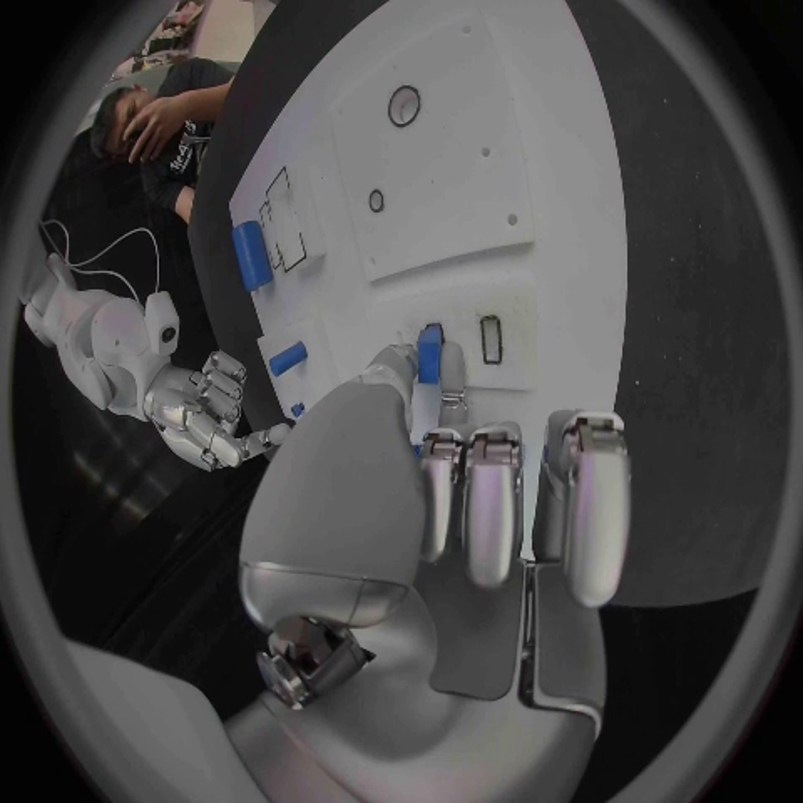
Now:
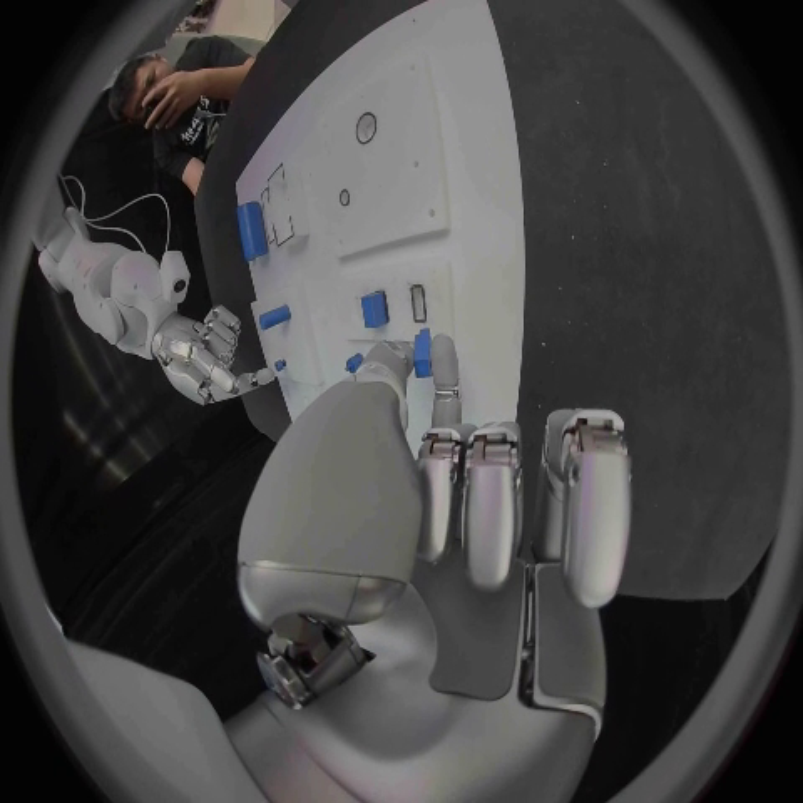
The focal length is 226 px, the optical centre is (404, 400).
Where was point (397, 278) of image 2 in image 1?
[459, 307]
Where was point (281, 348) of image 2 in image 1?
[299, 391]
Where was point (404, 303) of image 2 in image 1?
[470, 340]
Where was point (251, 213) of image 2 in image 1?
[249, 234]
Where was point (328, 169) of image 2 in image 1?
[349, 166]
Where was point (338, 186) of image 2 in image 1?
[366, 187]
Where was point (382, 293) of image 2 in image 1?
[437, 327]
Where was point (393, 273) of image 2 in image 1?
[453, 300]
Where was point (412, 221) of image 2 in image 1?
[483, 231]
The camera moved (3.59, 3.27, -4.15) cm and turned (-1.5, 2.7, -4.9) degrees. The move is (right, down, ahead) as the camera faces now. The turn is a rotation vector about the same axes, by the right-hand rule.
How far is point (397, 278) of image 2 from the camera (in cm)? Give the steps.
Same point in image 1: (459, 307)
Lens distortion: too large to triangulate
Depth by eye ~ 16.6 cm
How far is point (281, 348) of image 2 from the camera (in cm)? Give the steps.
Same point in image 1: (299, 391)
Lens distortion: too large to triangulate
Depth by eye ~ 29.1 cm
